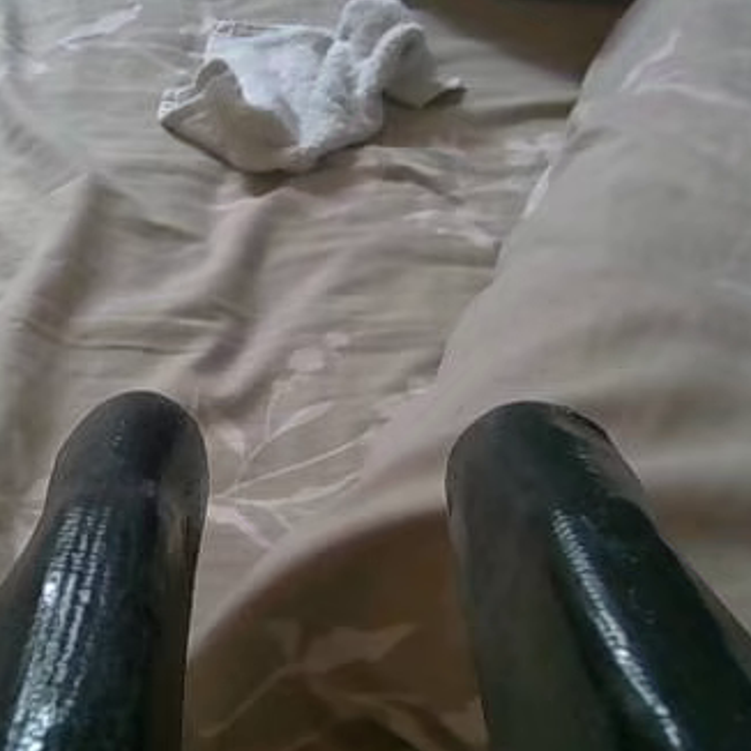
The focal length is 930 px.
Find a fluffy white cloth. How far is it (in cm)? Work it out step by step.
Position in the image: (300, 81)
Endpoints: (181, 137), (414, 21)
Size in the image = sqrt((414 - 181)^2 + (137 - 21)^2) = 260 px
Physical size ≈ 14.2 cm
Depth = focal length * physical size / size in the image = 930 * 14.2 / 260 = 50.8 cm
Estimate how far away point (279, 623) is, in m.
0.226
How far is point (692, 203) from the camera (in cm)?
29.7
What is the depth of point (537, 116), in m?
0.500
